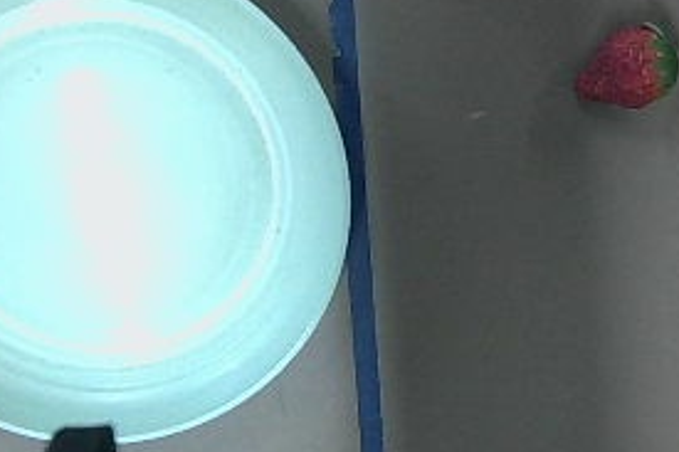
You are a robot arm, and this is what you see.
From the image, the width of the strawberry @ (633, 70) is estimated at 33 mm.
